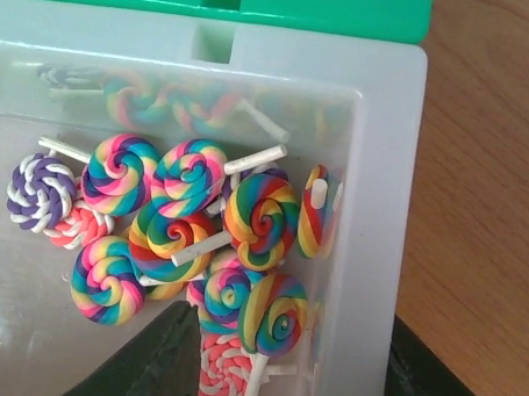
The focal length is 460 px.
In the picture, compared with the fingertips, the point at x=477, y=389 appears lower.
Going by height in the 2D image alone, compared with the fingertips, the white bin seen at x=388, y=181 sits higher.
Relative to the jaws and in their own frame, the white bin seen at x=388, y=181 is 1.8 centimeters to the right, 3.5 centimeters up and 0.0 centimeters forward.
